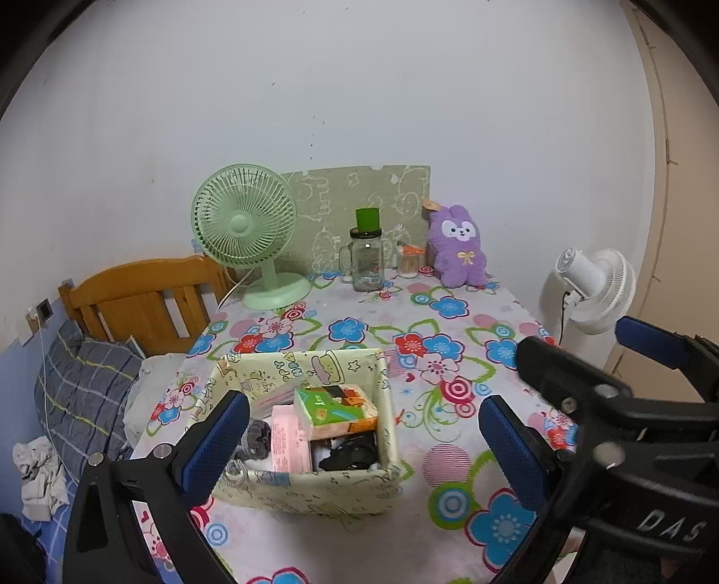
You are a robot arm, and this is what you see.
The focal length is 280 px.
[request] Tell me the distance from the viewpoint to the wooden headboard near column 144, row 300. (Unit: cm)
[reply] Looks like 72 cm.
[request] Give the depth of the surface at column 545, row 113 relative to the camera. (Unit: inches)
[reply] About 21 in from the camera.
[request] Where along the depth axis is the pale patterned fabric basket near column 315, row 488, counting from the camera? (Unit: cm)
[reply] Roughly 18 cm from the viewpoint.
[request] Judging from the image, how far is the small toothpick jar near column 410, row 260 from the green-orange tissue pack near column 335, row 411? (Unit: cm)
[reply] I'd say 50 cm.
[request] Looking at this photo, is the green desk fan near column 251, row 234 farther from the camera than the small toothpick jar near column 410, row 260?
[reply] No
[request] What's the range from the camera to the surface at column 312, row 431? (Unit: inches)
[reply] That's 9 in.
